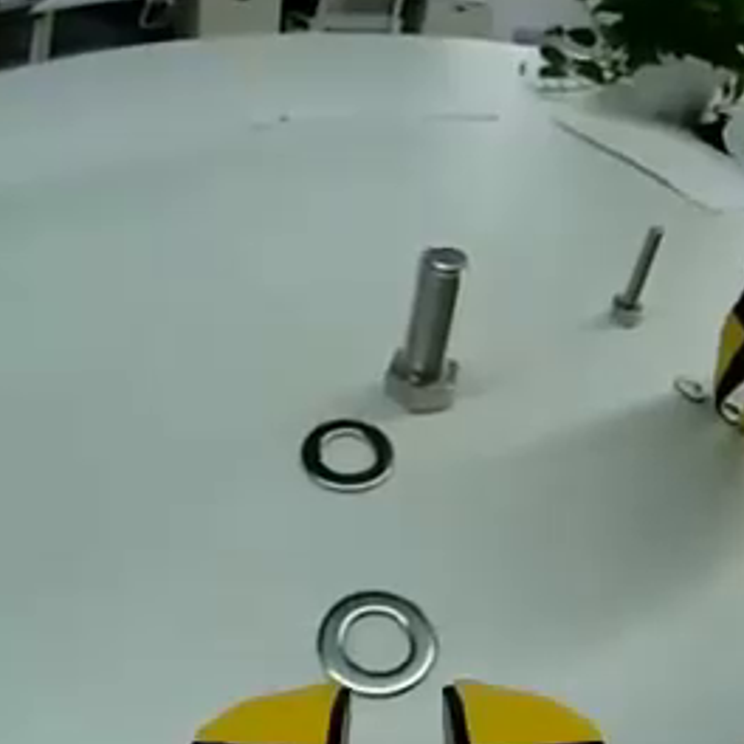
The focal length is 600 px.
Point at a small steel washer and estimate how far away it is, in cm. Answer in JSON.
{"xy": [362, 604], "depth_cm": 18.9}
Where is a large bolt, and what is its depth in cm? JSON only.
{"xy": [418, 379], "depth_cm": 25.2}
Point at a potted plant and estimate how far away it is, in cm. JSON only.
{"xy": [686, 18], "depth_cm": 69.3}
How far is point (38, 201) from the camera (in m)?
0.38
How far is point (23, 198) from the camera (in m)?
0.38
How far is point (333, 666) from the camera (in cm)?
17.3
